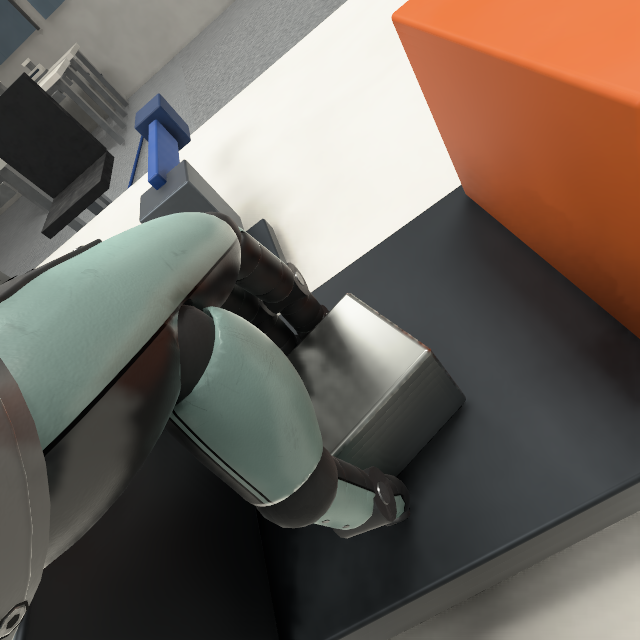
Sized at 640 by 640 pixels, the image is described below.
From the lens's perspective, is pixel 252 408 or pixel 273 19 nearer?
pixel 252 408

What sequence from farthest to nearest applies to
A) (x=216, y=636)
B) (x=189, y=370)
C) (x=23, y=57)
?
1. (x=23, y=57)
2. (x=216, y=636)
3. (x=189, y=370)

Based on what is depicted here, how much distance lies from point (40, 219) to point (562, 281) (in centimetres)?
552.5

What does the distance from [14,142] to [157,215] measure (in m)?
2.415

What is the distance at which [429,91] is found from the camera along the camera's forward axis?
179 mm

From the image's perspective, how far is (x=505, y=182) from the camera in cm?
16.6

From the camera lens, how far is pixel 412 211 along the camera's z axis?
300 mm

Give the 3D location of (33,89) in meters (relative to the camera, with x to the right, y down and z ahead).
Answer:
(-1.330, -1.070, 2.039)

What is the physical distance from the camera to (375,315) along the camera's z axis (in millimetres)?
163

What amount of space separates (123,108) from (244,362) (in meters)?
6.586

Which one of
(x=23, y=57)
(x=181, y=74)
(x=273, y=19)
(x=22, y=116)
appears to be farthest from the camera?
(x=23, y=57)

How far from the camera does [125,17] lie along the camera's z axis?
17.153ft

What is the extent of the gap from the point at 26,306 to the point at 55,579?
76mm

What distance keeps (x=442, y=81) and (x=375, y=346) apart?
0.099 m

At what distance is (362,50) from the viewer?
494 mm

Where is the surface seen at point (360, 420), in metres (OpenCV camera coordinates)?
(0.013, 0.032, 0.142)

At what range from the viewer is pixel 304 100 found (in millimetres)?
506

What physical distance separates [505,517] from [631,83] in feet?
0.401

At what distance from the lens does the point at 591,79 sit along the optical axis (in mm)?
91

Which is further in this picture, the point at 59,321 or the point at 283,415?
the point at 283,415

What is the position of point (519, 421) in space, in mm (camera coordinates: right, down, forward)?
(70, 36, 154)

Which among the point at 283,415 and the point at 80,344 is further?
the point at 283,415

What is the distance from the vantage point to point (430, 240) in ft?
0.740
